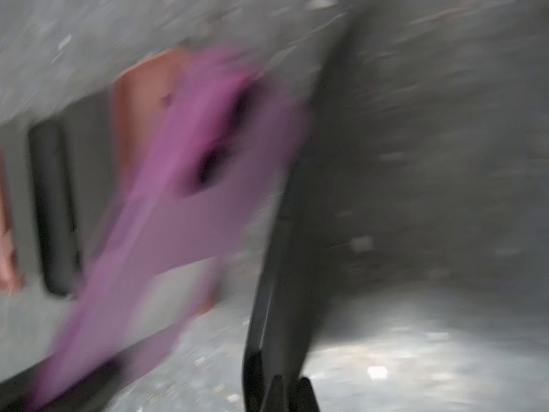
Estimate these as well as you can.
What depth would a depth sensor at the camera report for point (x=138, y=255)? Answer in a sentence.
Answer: Its depth is about 9.5 cm.
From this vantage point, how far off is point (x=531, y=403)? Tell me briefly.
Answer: Estimated at 10.4 cm.
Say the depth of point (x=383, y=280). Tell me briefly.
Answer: 13.2 cm or so.
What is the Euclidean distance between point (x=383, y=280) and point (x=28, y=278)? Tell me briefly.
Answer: Somewhere around 38.2 cm.
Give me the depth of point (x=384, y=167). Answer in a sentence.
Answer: I'd say 12.9 cm.
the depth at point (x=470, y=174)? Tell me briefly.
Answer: Depth: 11.2 cm.
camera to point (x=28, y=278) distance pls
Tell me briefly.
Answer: Roughly 34.4 cm from the viewpoint.
